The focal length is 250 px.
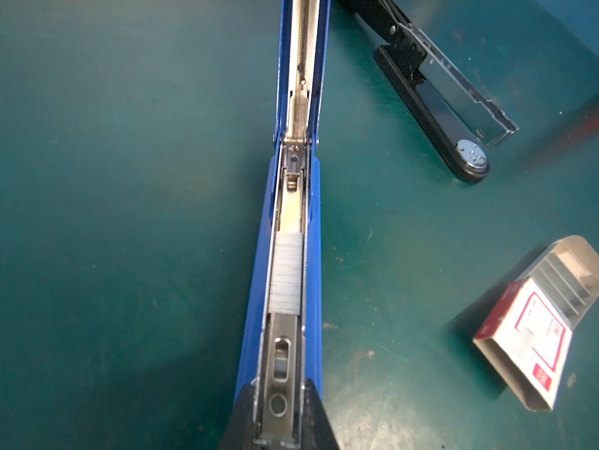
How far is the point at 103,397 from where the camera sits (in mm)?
90

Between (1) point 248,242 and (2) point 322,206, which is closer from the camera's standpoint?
(1) point 248,242

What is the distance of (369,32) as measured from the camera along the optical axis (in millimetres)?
283

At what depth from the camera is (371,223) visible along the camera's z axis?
6.81 inches

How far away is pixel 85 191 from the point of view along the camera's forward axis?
0.123 meters

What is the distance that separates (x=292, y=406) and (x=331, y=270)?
8.3 cm

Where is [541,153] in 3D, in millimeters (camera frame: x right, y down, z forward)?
(235, -65, 278)

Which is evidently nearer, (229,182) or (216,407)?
(216,407)

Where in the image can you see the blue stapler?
(314, 218)

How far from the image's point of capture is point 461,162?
21.9 centimetres

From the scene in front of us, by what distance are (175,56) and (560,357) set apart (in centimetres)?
30.3

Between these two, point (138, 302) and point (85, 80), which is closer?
point (138, 302)

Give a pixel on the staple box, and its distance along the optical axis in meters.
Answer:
(533, 335), 0.155 meters

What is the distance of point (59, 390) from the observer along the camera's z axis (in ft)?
0.285

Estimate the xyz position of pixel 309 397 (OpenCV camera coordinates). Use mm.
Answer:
(3, 46, 69)

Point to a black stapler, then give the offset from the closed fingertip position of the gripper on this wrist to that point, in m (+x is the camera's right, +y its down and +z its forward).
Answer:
[432,105], offset (0.128, -0.156, 0.156)

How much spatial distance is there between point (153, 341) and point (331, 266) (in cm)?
9.9

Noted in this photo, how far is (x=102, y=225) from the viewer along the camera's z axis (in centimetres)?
11.8

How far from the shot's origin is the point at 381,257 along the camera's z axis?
16.4 centimetres

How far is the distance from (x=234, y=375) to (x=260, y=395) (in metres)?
0.042
